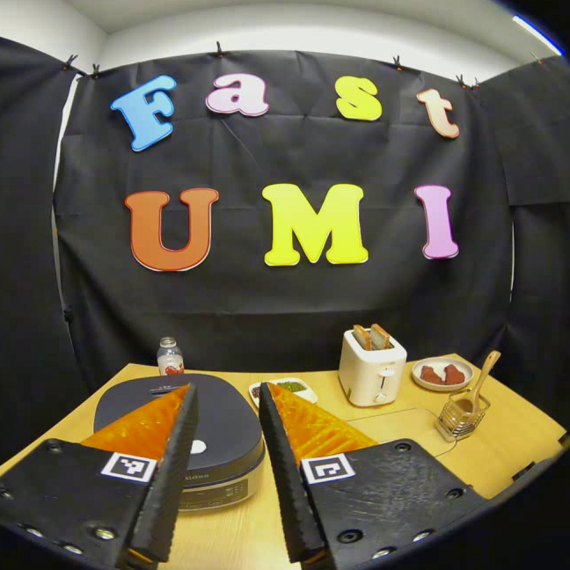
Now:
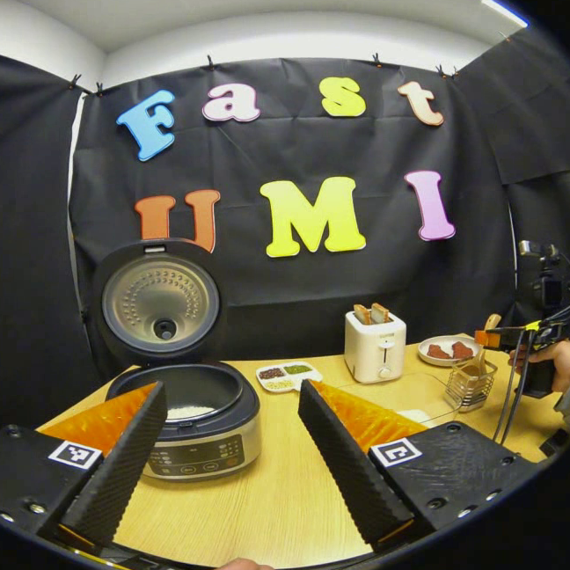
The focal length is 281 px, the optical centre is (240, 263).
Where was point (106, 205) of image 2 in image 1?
[94, 197]
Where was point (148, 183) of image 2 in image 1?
[140, 176]
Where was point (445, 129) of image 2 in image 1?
[460, 143]
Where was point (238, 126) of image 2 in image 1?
[244, 120]
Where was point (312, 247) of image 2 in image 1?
[313, 258]
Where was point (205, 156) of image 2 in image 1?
[205, 150]
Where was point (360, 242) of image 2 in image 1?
[362, 255]
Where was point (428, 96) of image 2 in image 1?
[446, 106]
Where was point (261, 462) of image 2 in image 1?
[259, 491]
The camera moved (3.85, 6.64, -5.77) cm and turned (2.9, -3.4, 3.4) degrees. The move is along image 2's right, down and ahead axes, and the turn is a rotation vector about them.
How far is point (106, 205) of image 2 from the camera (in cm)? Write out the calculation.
Match in image 1: (94, 197)
Lens distortion: too large to triangulate
Estimated depth ~ 95.3 cm
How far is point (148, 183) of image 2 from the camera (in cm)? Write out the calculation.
Match in image 1: (140, 176)
Lens distortion: too large to triangulate
Estimated depth ~ 94.9 cm
